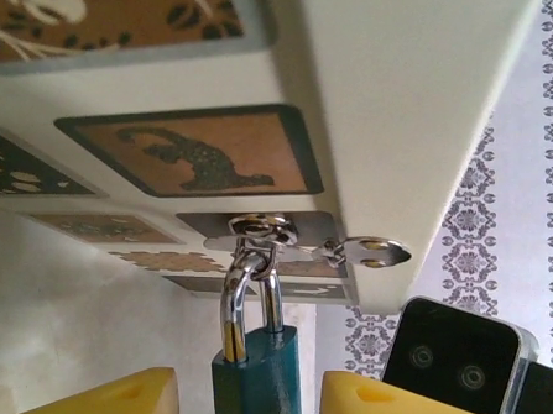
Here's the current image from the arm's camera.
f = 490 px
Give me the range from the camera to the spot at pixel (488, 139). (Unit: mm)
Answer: 700
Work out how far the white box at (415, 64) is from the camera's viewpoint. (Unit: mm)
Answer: 43
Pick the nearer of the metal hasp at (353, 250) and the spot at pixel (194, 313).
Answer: metal hasp at (353, 250)
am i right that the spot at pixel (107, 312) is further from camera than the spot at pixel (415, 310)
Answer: Nope
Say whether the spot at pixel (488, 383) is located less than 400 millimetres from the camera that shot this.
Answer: Yep
